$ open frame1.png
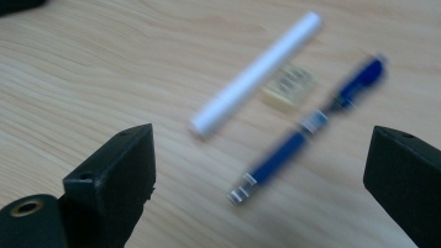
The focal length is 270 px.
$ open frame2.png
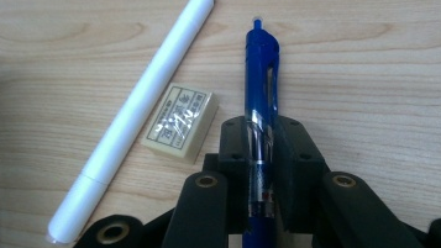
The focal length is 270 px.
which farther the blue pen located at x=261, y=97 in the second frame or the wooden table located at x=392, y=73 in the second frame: The wooden table.
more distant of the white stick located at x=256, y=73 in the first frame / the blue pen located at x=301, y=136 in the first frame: The white stick.
